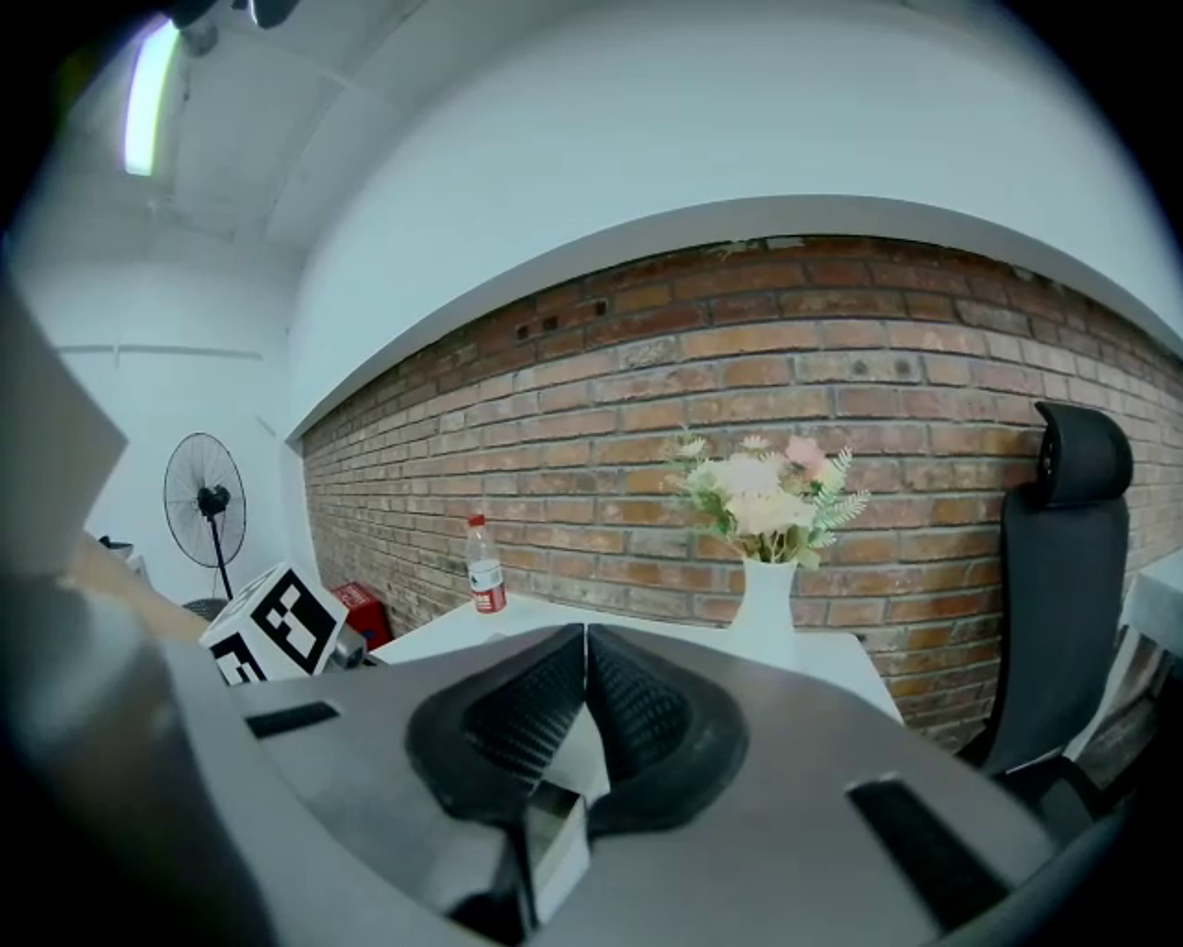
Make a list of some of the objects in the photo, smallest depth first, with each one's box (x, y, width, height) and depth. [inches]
- white flower vase: [728, 559, 69, 109], 10.0 in
- plastic bottle: [466, 514, 40, 100], 18.9 in
- red box: [331, 583, 63, 68], 35.9 in

